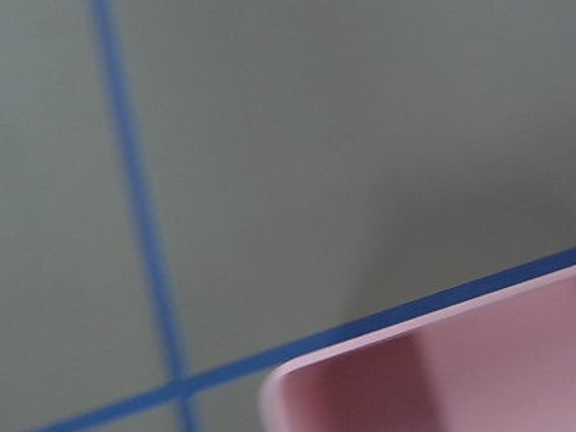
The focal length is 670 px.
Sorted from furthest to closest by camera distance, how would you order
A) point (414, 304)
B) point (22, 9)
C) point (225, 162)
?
point (22, 9) → point (225, 162) → point (414, 304)

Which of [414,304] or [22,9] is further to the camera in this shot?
[22,9]

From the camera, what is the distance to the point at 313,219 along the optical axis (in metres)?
0.411

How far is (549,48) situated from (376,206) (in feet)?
0.478

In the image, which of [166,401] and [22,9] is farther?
[22,9]

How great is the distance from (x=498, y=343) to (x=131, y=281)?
0.223m

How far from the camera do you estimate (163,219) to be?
0.426 meters

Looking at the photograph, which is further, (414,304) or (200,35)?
(200,35)

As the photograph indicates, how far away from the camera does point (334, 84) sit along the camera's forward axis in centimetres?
41.7

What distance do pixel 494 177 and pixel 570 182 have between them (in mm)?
45

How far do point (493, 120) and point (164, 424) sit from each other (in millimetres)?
268

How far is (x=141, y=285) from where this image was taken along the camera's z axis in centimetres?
42.3

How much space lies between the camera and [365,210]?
0.406m

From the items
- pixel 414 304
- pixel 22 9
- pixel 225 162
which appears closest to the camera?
pixel 414 304

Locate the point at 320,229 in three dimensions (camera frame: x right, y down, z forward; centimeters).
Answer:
(2.0, 0.8, 40.9)

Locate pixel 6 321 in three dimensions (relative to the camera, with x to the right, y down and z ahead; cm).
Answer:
(-17.3, 6.5, 43.5)

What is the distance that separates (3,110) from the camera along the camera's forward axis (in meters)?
0.451

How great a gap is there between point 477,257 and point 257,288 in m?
0.133

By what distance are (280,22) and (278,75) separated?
1.41 inches

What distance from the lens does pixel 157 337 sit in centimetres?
41.9

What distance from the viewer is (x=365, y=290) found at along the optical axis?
1.315ft

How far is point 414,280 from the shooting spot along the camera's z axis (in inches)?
15.61

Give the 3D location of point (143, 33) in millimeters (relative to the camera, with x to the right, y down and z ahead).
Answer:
(-94, -119, 441)
